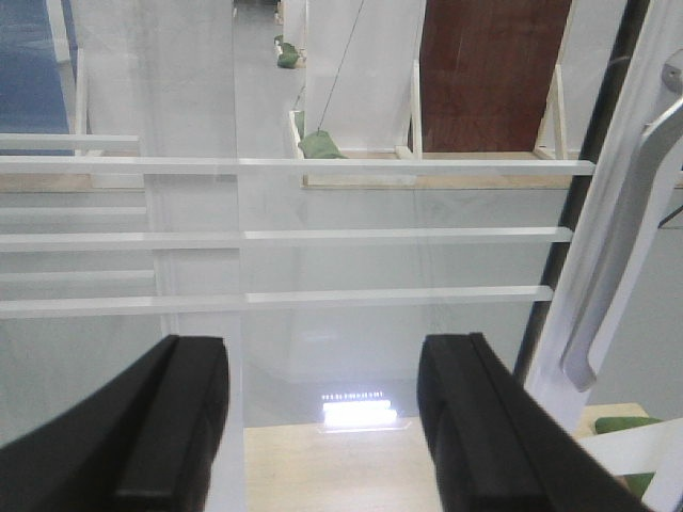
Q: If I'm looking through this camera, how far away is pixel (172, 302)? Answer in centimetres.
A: 47.3 centimetres
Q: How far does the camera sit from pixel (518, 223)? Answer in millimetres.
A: 484 millimetres
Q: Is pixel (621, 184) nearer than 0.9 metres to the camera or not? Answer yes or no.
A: yes
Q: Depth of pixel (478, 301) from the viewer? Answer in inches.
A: 20.6 inches
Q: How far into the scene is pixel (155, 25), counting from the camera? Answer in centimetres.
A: 37.7 centimetres
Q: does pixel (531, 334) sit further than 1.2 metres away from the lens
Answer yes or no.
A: no
